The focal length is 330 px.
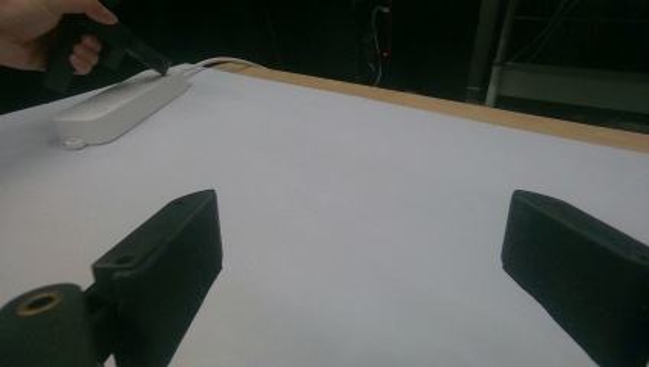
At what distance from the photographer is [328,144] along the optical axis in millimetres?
366

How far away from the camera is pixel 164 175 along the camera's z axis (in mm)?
325

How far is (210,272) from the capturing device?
8.5 centimetres

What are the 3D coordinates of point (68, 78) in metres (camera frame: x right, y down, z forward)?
(-0.314, -0.129, 0.406)

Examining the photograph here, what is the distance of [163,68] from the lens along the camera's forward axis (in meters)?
0.483

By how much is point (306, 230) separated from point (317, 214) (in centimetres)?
1.9

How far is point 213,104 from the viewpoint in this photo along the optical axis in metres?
0.481

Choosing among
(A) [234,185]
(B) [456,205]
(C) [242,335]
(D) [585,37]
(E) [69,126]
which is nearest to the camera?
(C) [242,335]

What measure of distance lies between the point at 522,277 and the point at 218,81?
22.83 inches

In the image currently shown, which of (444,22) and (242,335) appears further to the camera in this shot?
(444,22)

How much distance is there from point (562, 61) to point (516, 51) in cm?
24.7

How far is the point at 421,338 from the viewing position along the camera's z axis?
176mm

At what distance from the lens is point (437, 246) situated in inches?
9.11

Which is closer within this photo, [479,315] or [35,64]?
[479,315]

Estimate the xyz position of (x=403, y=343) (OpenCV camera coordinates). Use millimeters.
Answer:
(42, 84, 174)

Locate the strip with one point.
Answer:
(121, 107)

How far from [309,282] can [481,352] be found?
0.332 ft

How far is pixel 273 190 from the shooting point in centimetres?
29.6
